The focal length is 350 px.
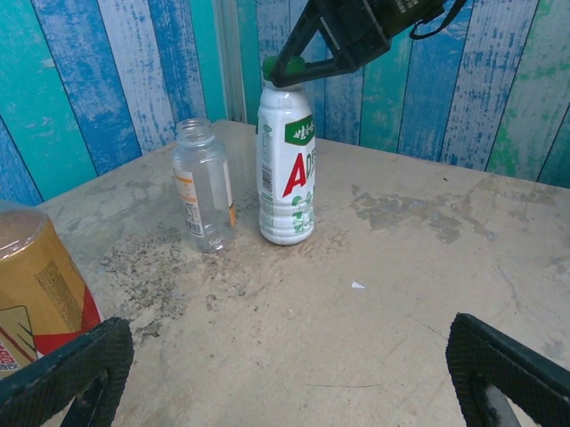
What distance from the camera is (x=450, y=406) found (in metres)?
0.26

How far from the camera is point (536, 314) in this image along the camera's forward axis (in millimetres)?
327

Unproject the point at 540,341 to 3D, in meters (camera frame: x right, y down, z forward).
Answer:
(0.223, 0.112, 0.303)

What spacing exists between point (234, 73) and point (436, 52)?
1.409 ft

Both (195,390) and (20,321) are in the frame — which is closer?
(20,321)

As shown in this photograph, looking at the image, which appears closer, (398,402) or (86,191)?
(398,402)

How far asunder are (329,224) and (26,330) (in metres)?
0.33

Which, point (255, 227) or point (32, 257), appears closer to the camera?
point (32, 257)

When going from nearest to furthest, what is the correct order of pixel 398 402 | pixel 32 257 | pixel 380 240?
pixel 32 257 → pixel 398 402 → pixel 380 240

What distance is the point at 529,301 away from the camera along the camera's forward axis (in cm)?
34.0

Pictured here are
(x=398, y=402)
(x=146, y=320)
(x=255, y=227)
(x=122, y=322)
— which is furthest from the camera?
(x=255, y=227)

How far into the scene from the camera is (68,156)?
550 millimetres

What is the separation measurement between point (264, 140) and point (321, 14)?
0.13 meters

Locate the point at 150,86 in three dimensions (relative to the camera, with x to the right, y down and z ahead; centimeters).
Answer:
(-25.6, -23.9, 64.7)

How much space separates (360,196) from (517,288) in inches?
9.05

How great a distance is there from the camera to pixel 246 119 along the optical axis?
85.4 centimetres

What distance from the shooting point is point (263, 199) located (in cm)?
39.5

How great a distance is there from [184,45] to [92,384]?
73.2 centimetres

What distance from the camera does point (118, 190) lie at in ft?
1.78

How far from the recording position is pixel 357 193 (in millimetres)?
518

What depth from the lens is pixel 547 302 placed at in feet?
1.11

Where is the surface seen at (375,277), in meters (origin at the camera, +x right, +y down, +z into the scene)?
(0.095, 0.069, 0.373)

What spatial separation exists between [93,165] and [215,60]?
35.9cm
